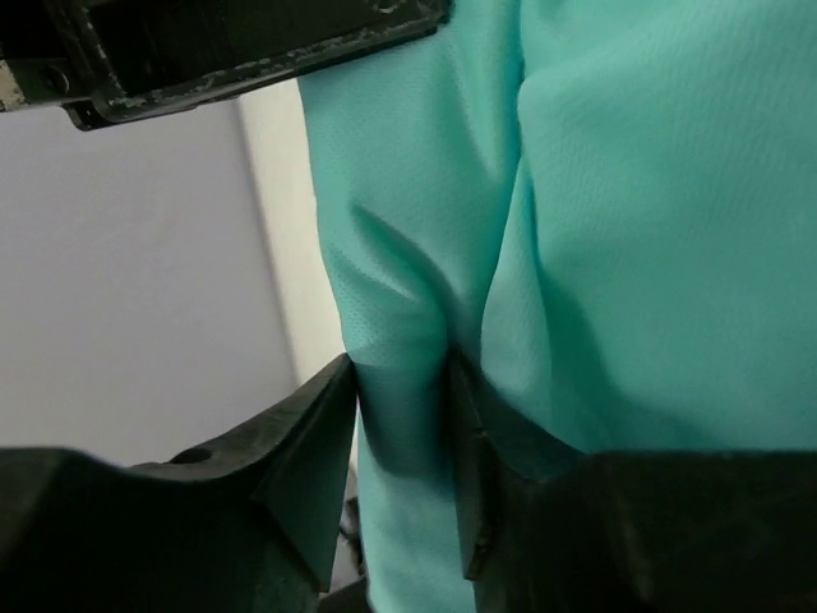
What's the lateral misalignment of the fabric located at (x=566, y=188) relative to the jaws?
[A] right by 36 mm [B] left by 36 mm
A
